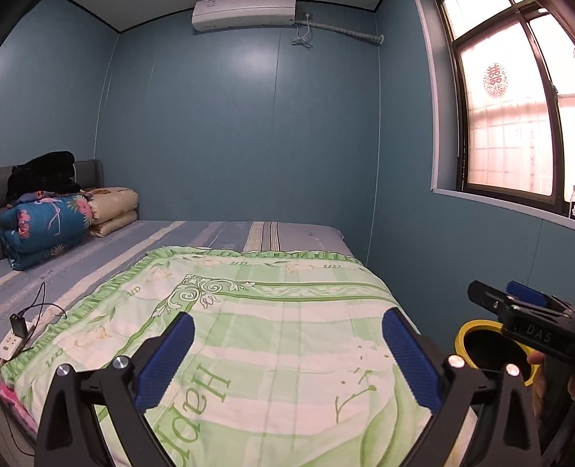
Input: What depth would a depth sensor at the camera report for the spot at pixel (327, 248)? I need it in metres.
Output: approximately 1.24m
Input: Could you estimate how much farther the spot at pixel (168, 68) is from the camera than the spot at pixel (195, 392)? I need it in metres.
Output: approximately 1.23m
Input: What's the camera depth reading for the spot at pixel (170, 224)? I need it in metres.
Output: approximately 1.68m
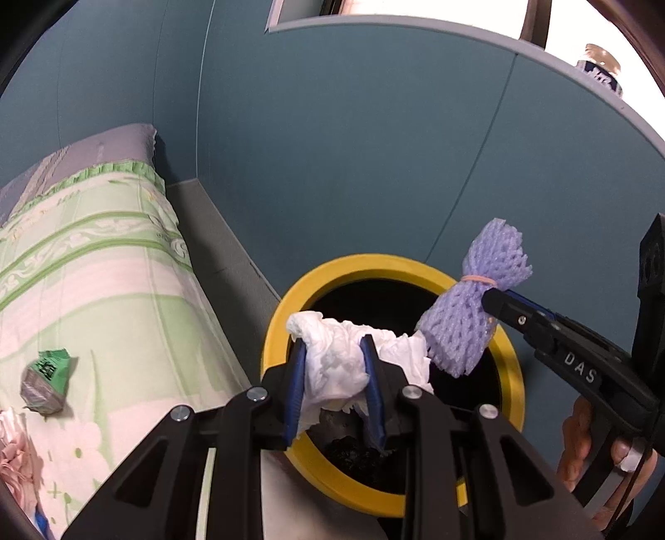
Input: What depth would a depth sensor at the camera report for the spot at pixel (520, 375)? I need it in metres.
Output: approximately 0.21m
Input: Could you estimate how much farther the spot at pixel (447, 224) is from the camera than the spot at pixel (486, 126)? I need it in metres.
Output: approximately 0.10m
Input: What's the camera depth reading for the spot at pixel (183, 295)? I need it in metres.
Output: approximately 0.26m
